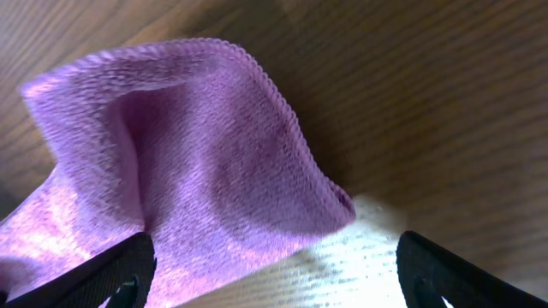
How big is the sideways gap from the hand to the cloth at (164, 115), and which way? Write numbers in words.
Left: two inches.

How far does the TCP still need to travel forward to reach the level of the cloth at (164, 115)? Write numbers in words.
Two inches.

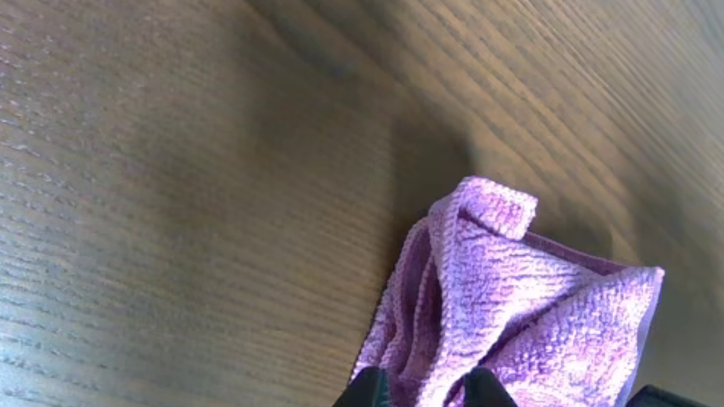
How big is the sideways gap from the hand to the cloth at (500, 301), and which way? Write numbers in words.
Right: one inch.

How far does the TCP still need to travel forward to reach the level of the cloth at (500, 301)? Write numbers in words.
Three inches.

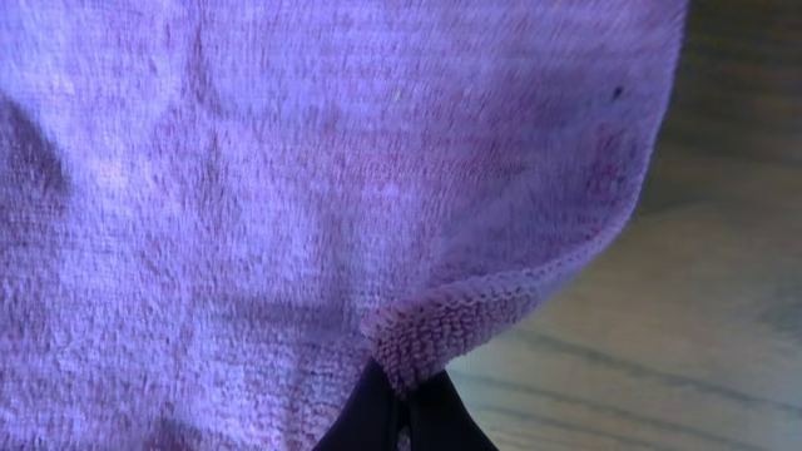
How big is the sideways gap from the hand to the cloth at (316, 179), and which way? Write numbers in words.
Left: one inch.

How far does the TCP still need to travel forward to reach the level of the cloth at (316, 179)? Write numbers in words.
Three inches.

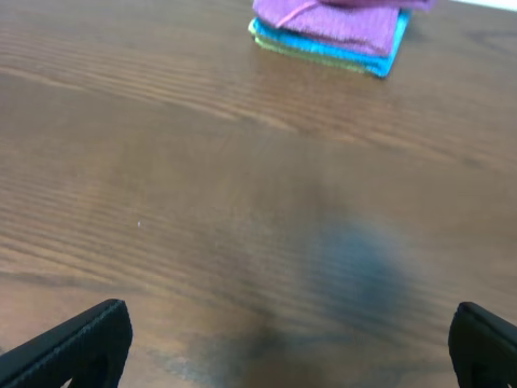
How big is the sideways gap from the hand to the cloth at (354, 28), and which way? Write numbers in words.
Right: three inches.

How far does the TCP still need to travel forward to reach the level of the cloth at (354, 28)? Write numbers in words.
Thirteen inches.

